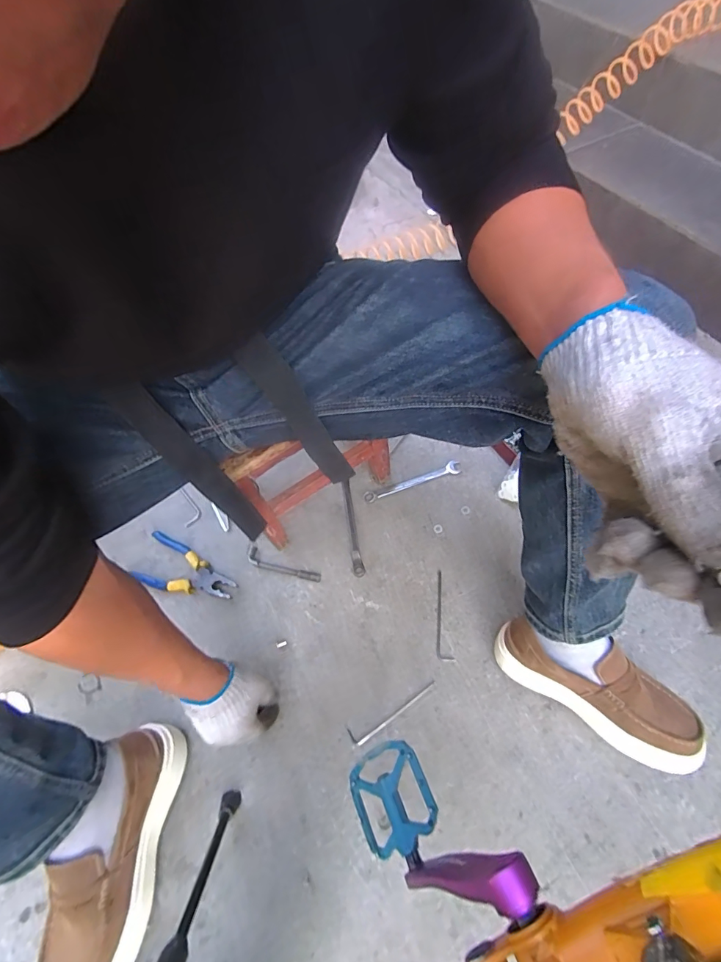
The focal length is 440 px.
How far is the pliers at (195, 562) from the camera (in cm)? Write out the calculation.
Edges: (153, 538), (237, 584)
Actual size parallel to the image plane ~ 16.2 cm
Apparent size = sqrt((237 - 153)**2 + (584 - 538)**2) = 96 px
Distance from the camera = focal length * actual size / apparent size = 440 * 16.2 / 96 = 74.2 cm
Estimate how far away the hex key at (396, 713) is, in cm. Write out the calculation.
Edges: (345, 730), (435, 682)
Actual size parallel to the image plane ~ 14.8 cm
Apparent size = sqrt((435 - 345)**2 + (730 - 682)**2) = 102 px
Distance from the camera = focal length * actual size / apparent size = 440 * 14.8 / 102 = 63.8 cm
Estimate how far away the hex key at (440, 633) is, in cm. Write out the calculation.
Edges: (437, 571), (450, 662)
Actual size parallel to the image plane ~ 14.9 cm
Apparent size = sqrt((450 - 437)**2 + (662 - 571)**2) = 92 px
Distance from the camera = focal length * actual size / apparent size = 440 * 14.9 / 92 = 71.3 cm
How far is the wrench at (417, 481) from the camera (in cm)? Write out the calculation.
Edges: (364, 497), (459, 466)
Actual size parallel to the image plane ~ 18.9 cm
Apparent size = sqrt((459 - 364)**2 + (497 - 466)**2) = 100 px
Distance from the camera = focal length * actual size / apparent size = 440 * 18.9 / 100 = 83.2 cm
